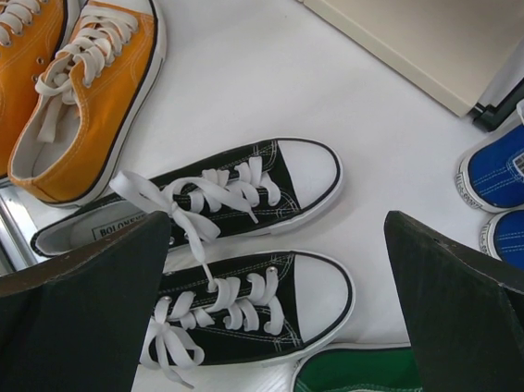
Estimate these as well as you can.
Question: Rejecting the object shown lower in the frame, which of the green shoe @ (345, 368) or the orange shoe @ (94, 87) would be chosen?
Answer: the orange shoe

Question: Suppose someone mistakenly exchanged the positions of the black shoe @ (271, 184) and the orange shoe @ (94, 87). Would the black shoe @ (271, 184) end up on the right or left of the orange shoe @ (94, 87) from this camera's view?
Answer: left

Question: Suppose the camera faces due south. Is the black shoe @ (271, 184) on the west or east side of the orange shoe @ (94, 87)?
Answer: west

